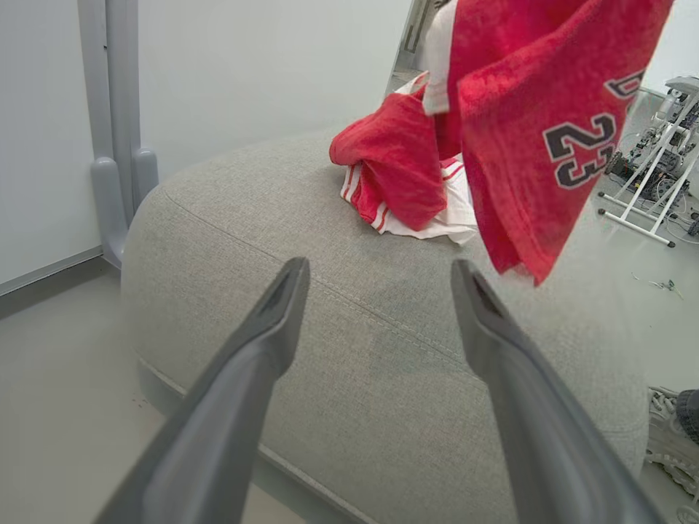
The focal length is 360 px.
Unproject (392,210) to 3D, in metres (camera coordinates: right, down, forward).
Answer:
(0.045, -0.053, 0.367)

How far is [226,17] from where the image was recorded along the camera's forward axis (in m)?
0.664

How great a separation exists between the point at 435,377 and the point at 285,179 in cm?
27.2

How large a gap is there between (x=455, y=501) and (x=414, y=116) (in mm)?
344

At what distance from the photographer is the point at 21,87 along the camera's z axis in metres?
0.467

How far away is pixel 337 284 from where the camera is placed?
12.61 inches

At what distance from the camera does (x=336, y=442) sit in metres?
0.334

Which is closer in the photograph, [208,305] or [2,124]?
[208,305]

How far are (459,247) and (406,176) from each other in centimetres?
9.4

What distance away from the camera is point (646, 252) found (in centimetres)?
201.1

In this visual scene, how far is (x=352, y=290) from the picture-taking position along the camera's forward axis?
1.040 ft

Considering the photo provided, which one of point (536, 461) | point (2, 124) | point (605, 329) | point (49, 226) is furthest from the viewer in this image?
point (49, 226)

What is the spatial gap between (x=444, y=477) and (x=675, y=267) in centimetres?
245.9

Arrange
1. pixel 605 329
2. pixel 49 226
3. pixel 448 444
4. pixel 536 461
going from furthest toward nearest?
pixel 49 226, pixel 605 329, pixel 448 444, pixel 536 461

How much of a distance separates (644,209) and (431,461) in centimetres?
323.2

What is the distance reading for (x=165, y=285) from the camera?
0.379 metres

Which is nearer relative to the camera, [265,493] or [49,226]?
[265,493]

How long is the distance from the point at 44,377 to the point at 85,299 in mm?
175

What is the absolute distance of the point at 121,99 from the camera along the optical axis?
0.586 meters

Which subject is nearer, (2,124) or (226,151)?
(2,124)

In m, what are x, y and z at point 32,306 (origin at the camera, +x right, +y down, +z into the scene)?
(-0.553, 0.077, 0.623)

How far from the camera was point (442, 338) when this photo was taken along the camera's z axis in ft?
0.965

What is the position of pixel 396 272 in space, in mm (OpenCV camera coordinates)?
(44, 10, 329)
